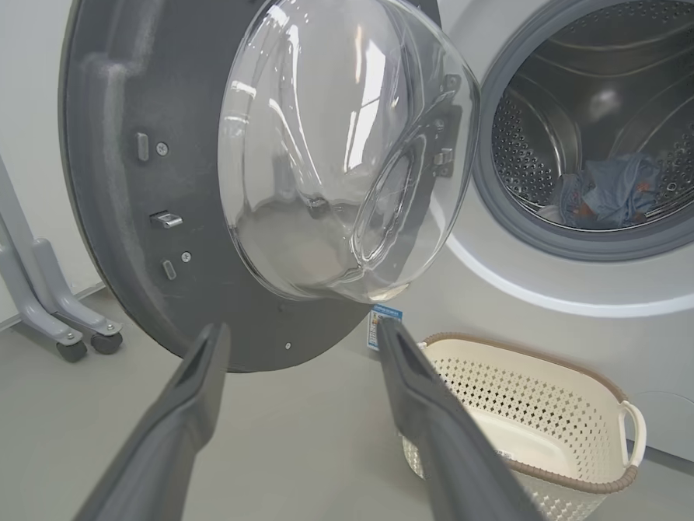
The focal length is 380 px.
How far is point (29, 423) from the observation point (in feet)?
1.931

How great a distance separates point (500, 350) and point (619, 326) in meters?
0.165

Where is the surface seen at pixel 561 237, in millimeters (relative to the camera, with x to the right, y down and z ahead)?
(309, -32, 595)

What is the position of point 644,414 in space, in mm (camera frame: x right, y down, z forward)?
(458, 239, 617)

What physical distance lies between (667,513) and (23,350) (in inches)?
47.73

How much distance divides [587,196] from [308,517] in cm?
63.5

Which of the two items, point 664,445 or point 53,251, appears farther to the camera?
point 53,251

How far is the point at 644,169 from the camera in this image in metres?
0.620

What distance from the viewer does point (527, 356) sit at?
65.2cm

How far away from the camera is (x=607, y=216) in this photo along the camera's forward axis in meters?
0.623

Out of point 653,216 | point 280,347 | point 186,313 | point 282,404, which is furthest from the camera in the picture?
point 282,404

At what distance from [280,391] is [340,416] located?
0.127 m

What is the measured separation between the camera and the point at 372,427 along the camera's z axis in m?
0.671

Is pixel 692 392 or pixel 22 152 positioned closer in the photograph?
pixel 692 392

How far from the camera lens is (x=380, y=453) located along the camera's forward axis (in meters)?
0.623

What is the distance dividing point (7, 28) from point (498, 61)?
87.4 cm

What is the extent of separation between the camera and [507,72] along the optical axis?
0.551 m

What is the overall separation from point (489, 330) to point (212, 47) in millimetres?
601

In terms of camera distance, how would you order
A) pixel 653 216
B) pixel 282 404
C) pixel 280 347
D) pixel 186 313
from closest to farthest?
pixel 186 313, pixel 280 347, pixel 653 216, pixel 282 404

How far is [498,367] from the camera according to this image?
26.63 inches

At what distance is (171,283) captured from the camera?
0.270 meters

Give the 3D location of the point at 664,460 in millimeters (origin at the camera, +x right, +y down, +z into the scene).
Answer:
(519, 327, 647)

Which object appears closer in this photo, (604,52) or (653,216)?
(653,216)
